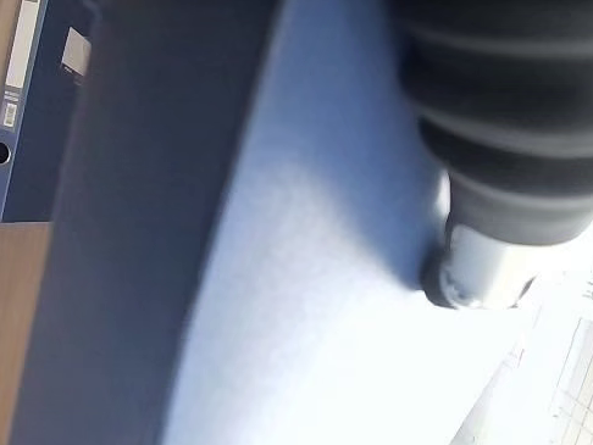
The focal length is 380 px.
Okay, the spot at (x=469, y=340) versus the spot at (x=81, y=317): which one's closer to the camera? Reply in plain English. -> The spot at (x=81, y=317) is the nearer one.
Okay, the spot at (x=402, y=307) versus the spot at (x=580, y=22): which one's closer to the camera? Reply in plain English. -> The spot at (x=580, y=22) is the nearer one.
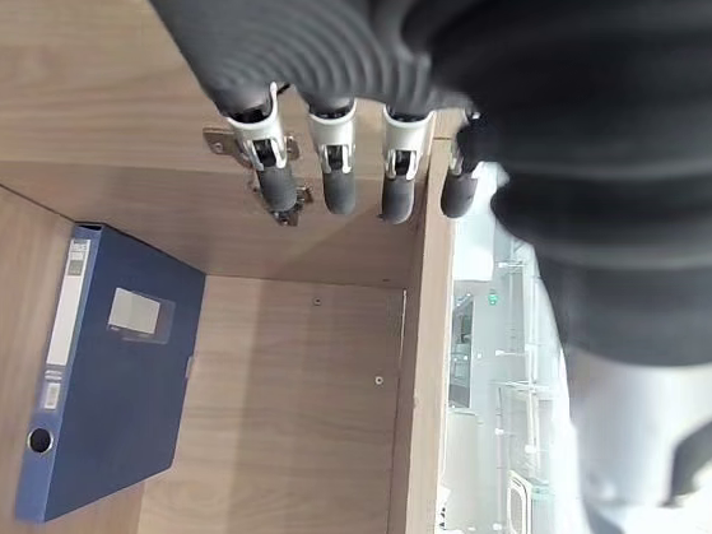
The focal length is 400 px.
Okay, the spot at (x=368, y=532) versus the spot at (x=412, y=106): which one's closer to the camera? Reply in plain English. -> The spot at (x=412, y=106) is the nearer one.
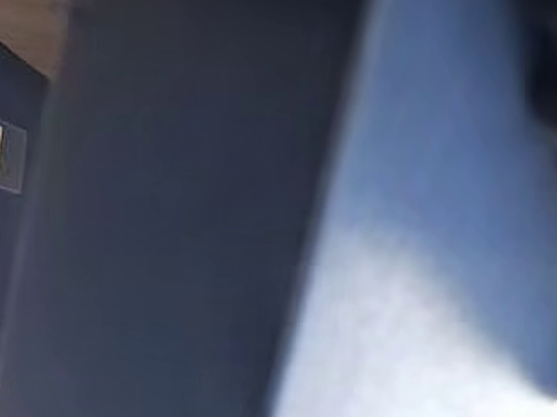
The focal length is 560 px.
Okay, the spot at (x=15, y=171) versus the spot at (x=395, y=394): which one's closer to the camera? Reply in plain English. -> The spot at (x=395, y=394) is the nearer one.
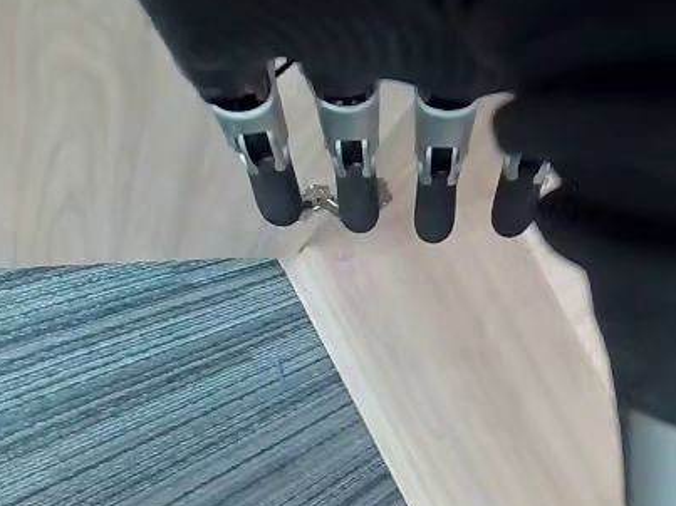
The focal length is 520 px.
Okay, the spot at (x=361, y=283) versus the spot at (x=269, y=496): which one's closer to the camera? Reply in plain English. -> The spot at (x=269, y=496) is the nearer one.
